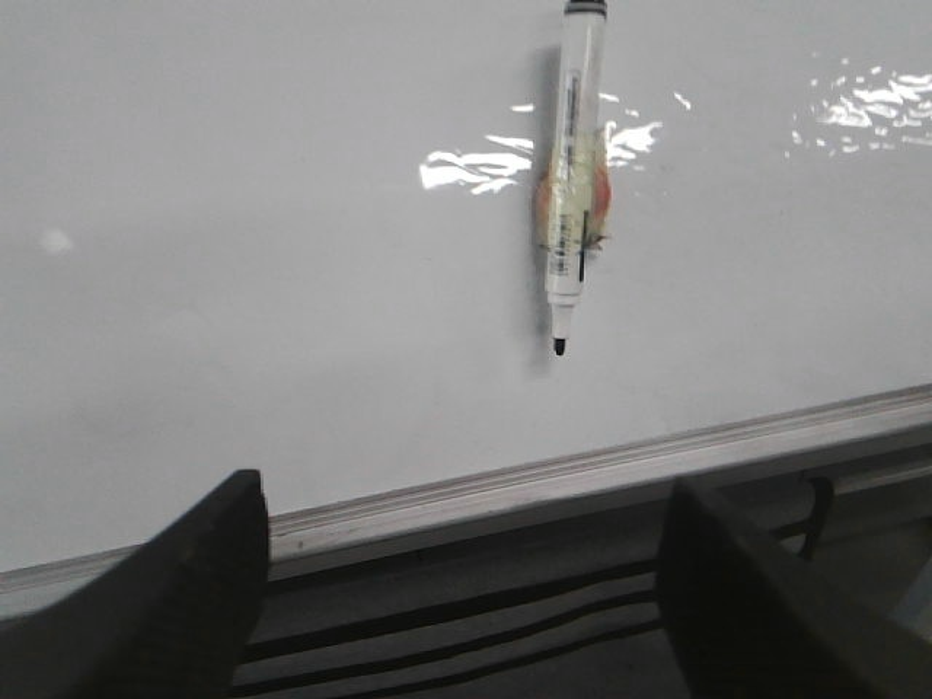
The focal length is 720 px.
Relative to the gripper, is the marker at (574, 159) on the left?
No
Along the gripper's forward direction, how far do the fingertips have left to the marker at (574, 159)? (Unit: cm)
About 17.2 cm.
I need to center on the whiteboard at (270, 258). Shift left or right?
Going by the photo, left.
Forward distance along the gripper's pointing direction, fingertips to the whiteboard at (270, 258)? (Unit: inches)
It's 7.0 in.
